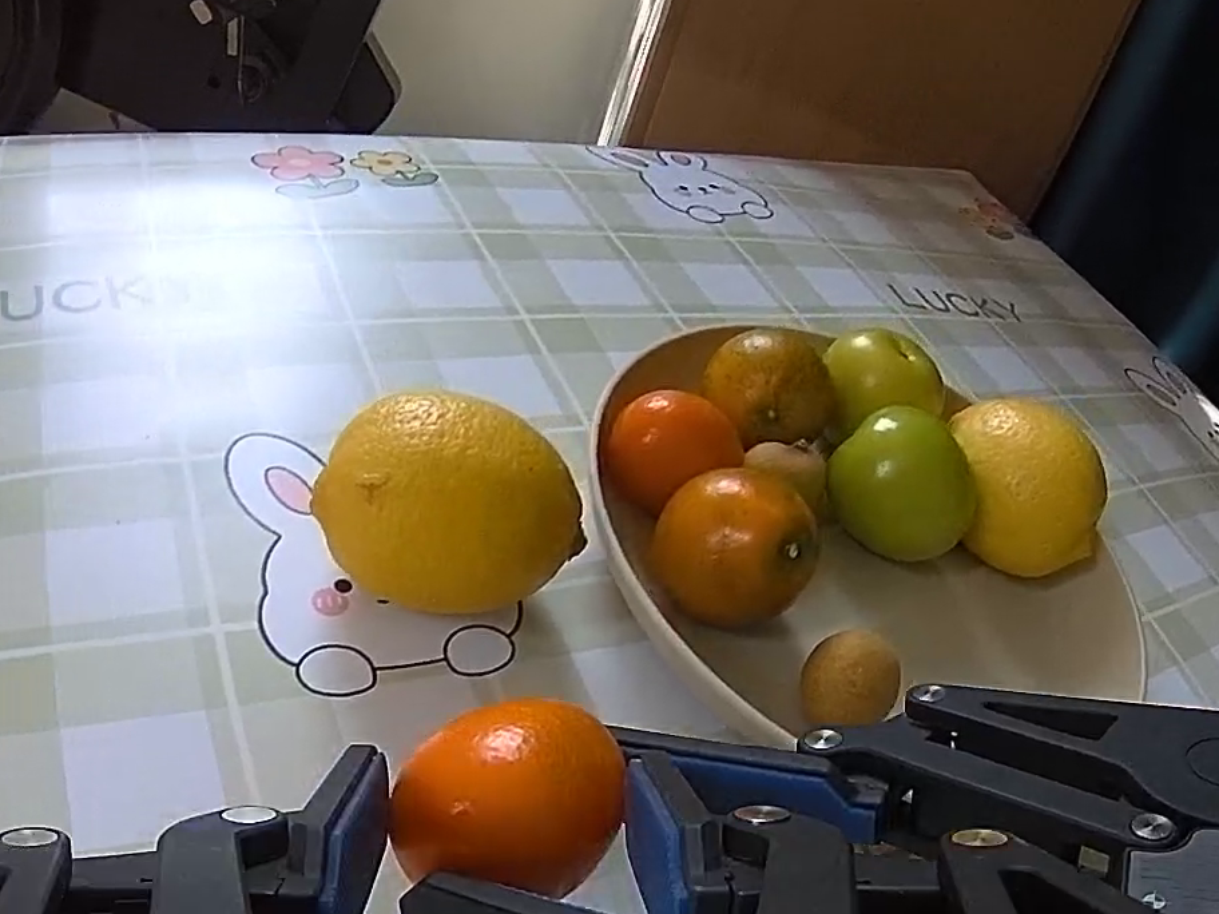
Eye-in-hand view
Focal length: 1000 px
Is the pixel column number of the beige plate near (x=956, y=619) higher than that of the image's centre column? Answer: yes
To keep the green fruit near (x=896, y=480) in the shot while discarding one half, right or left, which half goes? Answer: left
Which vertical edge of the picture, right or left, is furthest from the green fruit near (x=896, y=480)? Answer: left
